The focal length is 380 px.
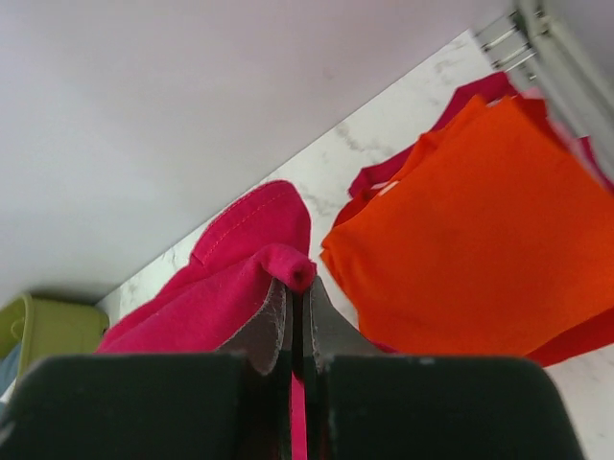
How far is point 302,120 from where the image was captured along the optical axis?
52.1 cm

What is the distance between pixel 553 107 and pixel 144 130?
0.471 m

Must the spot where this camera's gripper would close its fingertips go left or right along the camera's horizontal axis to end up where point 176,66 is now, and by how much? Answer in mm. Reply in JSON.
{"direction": "left", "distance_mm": 139}

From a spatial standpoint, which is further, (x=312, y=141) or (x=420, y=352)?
(x=312, y=141)

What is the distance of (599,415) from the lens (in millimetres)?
294

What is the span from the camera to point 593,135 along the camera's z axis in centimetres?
35.7

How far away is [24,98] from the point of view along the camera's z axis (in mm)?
399

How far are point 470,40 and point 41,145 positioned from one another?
0.536 m

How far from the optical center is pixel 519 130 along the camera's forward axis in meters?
0.304

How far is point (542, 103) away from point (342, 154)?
0.830 ft

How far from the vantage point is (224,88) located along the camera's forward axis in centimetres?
44.6

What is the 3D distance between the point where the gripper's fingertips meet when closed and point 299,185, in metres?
0.422

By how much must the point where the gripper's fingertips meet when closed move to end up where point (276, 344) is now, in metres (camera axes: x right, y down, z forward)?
(-0.004, 0.004, -0.068)

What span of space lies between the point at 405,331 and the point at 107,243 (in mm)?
589

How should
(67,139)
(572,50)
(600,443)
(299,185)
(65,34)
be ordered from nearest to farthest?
(600,443) → (65,34) → (572,50) → (67,139) → (299,185)

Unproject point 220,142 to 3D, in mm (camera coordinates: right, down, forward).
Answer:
(-119, -124, 526)

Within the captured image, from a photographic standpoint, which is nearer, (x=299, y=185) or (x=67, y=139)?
(x=67, y=139)

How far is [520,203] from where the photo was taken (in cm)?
29.9

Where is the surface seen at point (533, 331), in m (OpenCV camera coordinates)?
(0.168, 0.074, 0.273)

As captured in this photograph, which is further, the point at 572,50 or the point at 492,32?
the point at 492,32

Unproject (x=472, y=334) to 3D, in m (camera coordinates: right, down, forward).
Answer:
(0.132, 0.082, 0.295)

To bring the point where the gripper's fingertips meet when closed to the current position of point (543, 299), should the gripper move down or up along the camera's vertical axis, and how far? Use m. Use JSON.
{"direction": "down", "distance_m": 0.030}

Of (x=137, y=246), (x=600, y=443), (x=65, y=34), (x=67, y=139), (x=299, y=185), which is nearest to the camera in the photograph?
(x=600, y=443)

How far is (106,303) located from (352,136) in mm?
723

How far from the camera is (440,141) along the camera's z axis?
0.363 m

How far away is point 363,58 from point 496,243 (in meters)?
0.278

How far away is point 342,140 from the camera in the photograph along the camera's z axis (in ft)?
1.738
